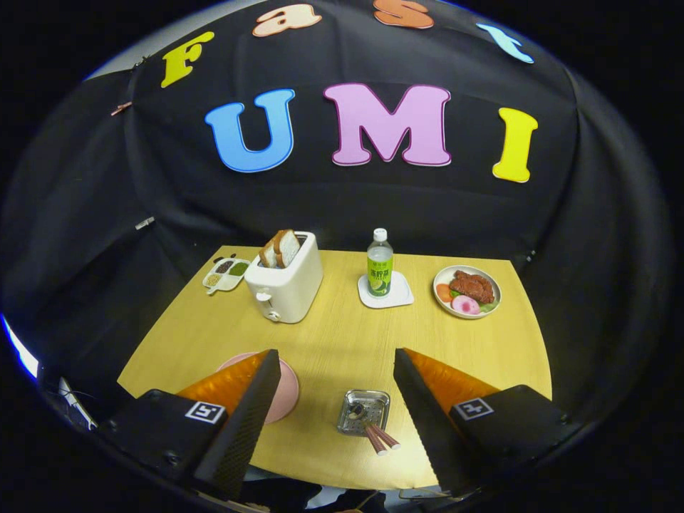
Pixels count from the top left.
Query: which is deeper point (365, 211) or the worktop at pixel (340, 342)
Use a full sentence.
Result: Of point (365, 211) and the worktop at pixel (340, 342), the more distant from the viewpoint is point (365, 211).
Query: quick check: point (396, 398) or the small sectioned dish at pixel (226, 274) closer to cam? Use a full sentence.
Result: Of point (396, 398) and the small sectioned dish at pixel (226, 274), the one in front from the camera's view is point (396, 398).
Query: For this image, determine the depth of point (382, 296). Roughly is fine. Use a full sentence.
Result: The photo places point (382, 296) at a depth of 612 mm.
